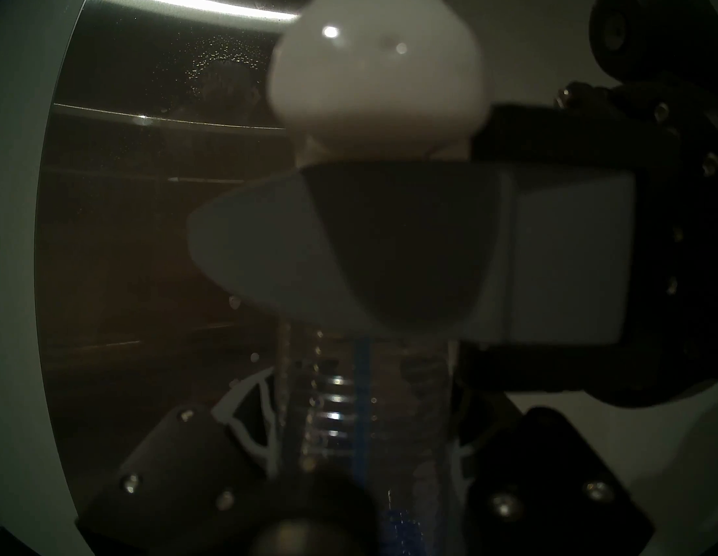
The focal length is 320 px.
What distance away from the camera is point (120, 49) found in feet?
0.54

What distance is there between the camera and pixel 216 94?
186 mm

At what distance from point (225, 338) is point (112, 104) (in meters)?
0.16

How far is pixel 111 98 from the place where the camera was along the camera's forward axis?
16.4 centimetres

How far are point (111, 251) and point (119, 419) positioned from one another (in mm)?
94

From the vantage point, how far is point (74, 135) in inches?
6.14

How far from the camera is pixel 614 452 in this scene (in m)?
0.37

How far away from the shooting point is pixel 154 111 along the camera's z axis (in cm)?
17.3

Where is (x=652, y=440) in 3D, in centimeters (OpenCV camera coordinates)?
(37.9, 21.3, 32.7)

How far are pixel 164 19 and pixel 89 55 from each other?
0.06 m

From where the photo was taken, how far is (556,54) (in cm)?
39.9

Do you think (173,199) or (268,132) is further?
(268,132)

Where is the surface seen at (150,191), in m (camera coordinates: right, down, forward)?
(-0.120, -0.050, 0.172)

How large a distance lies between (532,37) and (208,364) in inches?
21.79

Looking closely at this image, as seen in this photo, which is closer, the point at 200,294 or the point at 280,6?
the point at 200,294

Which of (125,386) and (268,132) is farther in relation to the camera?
(268,132)

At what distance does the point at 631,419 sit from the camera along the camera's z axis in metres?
0.36
